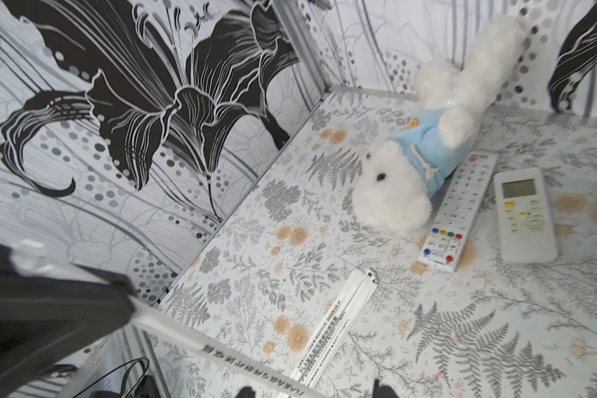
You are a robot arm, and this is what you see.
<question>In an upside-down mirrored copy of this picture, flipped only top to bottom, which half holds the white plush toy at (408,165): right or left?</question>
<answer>right</answer>
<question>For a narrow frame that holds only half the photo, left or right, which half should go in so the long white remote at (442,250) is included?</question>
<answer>right</answer>
